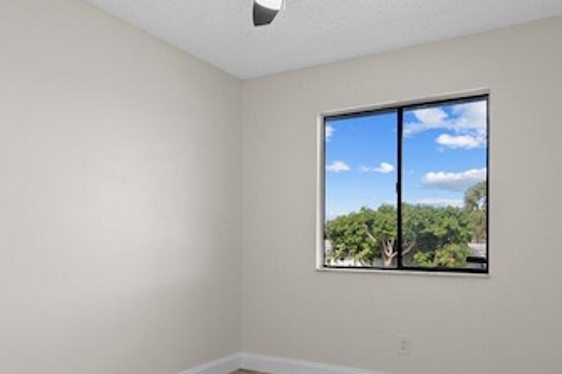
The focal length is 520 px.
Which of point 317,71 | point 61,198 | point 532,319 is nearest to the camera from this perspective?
point 61,198

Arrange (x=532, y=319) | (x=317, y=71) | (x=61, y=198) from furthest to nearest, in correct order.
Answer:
1. (x=317, y=71)
2. (x=532, y=319)
3. (x=61, y=198)

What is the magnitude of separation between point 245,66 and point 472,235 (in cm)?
221

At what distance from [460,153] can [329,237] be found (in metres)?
1.21

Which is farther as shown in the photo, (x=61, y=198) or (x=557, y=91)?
(x=557, y=91)

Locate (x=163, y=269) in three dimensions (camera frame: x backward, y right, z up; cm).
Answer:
(-369, -86, -60)

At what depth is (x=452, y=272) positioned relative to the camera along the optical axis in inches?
151

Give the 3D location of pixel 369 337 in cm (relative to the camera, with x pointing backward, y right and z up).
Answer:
(-401, 67, -117)

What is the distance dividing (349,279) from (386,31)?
5.97 feet

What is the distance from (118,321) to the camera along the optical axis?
322cm

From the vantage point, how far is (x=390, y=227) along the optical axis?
14.3ft

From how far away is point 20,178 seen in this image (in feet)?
8.72

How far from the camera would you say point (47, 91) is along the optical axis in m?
2.86

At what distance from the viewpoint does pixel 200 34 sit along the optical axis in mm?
3731

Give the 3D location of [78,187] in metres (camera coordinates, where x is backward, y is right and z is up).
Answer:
(-3.02, -1.22, 0.00)

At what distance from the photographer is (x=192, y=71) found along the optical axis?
4151 millimetres

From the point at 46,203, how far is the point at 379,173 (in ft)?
9.48

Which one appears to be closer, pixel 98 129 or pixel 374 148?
pixel 98 129

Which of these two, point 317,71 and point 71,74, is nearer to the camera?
point 71,74

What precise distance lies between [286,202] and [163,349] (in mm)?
1618

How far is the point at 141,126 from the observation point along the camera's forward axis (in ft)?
11.7

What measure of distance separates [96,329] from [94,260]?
430mm

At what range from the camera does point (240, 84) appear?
4.77m
